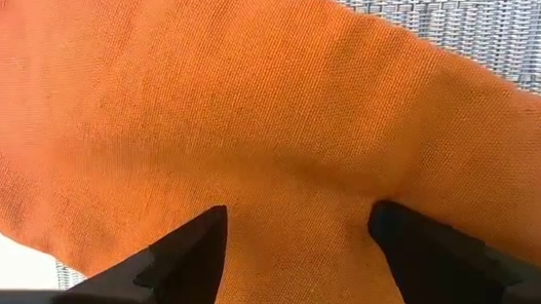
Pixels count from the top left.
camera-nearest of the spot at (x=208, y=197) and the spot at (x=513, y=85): The spot at (x=513, y=85)
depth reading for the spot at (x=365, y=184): 104 millimetres
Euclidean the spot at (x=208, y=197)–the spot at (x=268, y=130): 33 millimetres
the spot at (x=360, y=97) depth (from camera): 100 millimetres
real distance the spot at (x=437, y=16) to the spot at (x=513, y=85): 28 millimetres
